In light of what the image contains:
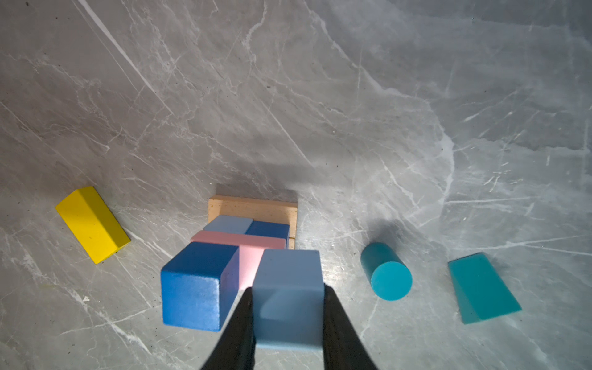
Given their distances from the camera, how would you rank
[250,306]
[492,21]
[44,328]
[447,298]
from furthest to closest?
1. [44,328]
2. [447,298]
3. [492,21]
4. [250,306]

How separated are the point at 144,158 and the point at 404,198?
230 mm

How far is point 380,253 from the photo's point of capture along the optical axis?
16.5 cm

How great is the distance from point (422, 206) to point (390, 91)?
0.304 feet

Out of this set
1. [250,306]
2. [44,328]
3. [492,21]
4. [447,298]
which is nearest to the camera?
[250,306]

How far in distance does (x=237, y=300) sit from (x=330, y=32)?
23.0 centimetres

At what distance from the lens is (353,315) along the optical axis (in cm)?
19.3

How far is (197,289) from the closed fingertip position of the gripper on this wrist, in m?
0.043

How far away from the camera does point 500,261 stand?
0.175m

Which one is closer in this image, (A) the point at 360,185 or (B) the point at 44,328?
(A) the point at 360,185

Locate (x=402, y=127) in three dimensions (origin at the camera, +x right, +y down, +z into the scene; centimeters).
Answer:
(9.1, -3.9, 16.6)

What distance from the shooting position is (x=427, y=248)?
0.179 m

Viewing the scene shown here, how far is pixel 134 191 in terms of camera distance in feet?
0.634

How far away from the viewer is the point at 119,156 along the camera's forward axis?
190 millimetres

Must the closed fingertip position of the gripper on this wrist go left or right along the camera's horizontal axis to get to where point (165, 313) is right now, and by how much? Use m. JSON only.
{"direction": "left", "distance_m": 0.061}

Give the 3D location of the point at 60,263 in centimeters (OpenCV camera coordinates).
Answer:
(-23.3, 8.1, 21.2)

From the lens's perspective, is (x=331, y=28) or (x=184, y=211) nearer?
(x=331, y=28)

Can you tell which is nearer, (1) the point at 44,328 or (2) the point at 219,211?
(2) the point at 219,211

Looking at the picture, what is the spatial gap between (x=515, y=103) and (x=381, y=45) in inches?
4.29

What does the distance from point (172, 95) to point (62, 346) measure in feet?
0.939

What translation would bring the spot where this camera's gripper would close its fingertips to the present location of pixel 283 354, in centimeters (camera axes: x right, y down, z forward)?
(-0.5, 11.2, 11.1)

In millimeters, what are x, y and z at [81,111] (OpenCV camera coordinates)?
(-187, -58, 187)

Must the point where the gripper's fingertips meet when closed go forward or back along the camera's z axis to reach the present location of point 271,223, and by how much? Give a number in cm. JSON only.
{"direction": "forward", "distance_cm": 7.3}

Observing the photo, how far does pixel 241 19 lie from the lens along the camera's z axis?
16.5cm

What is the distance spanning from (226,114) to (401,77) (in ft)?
0.470

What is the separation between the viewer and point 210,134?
0.590ft

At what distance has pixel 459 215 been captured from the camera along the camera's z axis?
0.172m
